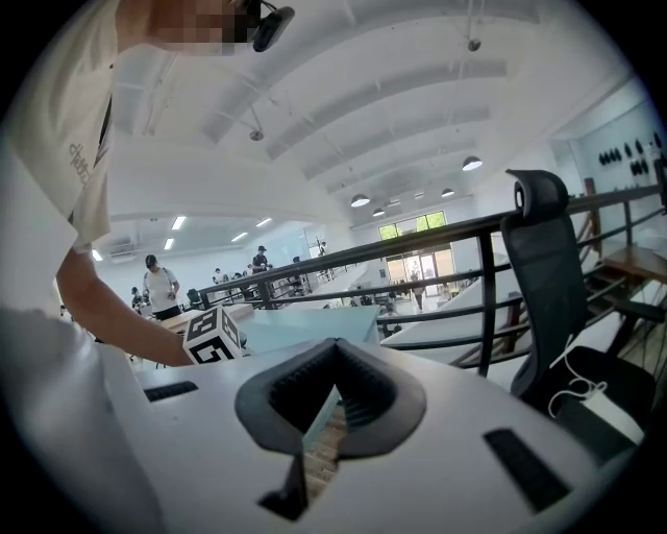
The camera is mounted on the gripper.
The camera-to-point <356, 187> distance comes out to 19.0 feet.
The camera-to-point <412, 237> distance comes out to 2.1 feet.
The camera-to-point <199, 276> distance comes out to 16.2 feet.
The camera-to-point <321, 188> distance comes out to 17.5 feet.
